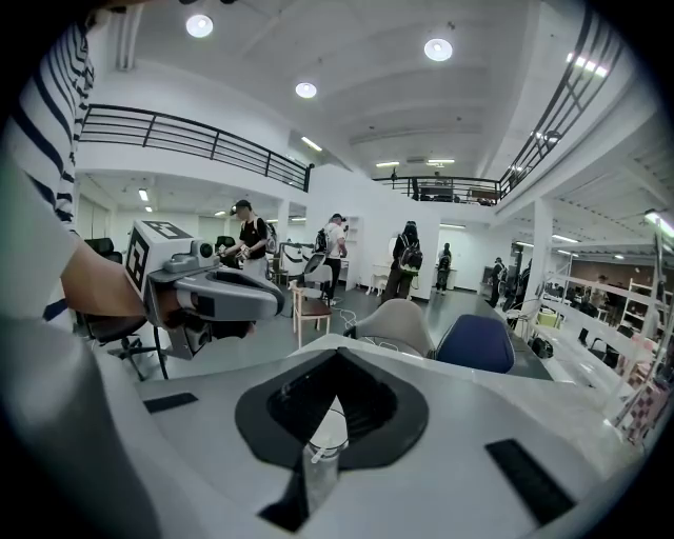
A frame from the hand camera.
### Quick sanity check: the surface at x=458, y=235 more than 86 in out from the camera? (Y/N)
Y.

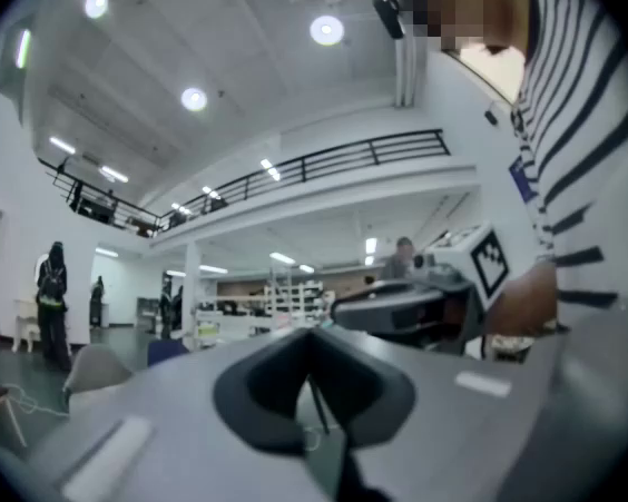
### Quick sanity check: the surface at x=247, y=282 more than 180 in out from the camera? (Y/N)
Y.

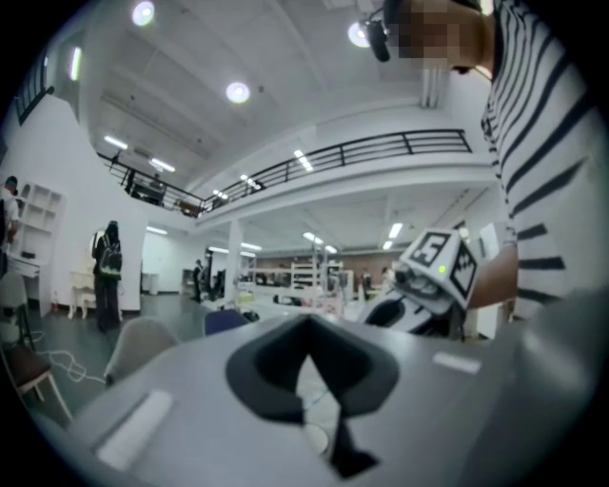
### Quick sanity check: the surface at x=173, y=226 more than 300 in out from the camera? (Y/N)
N.

